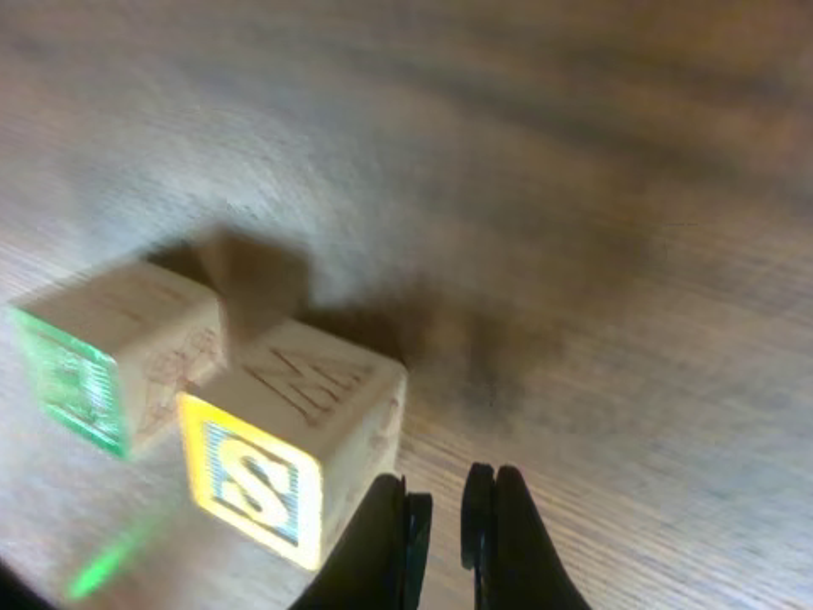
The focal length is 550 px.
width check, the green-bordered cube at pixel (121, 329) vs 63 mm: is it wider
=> No.
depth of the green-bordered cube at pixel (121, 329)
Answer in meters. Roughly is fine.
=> Approximately 0.11 m.
